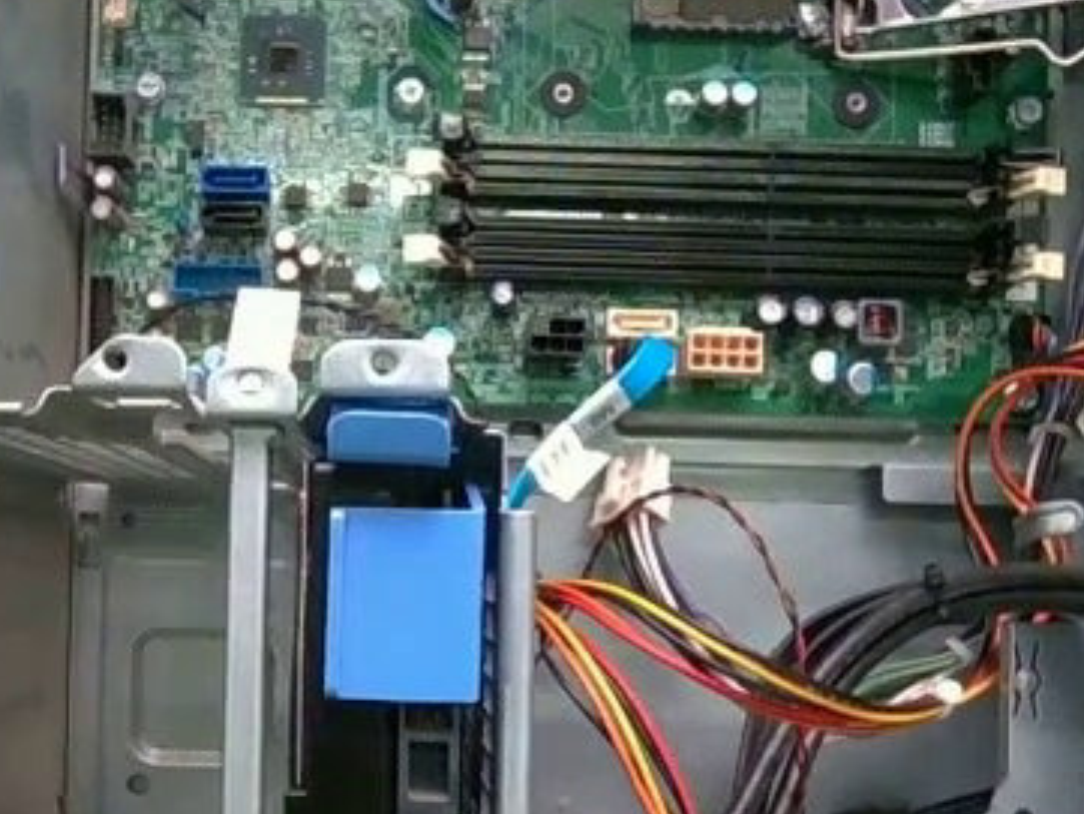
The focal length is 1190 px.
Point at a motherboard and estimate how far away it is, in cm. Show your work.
Location: (481, 79)
Endpoints: (91, 117), (1043, 117)
Size in pixels = 1043 - 91 = 952 px
Physical size ~ 24.0 cm
Distance from the camera = focal length * physical size / size in pixels = 1190 * 24.0 / 952 = 30.0 cm
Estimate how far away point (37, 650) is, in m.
0.279
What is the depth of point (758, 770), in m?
0.252
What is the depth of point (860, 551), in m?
0.311
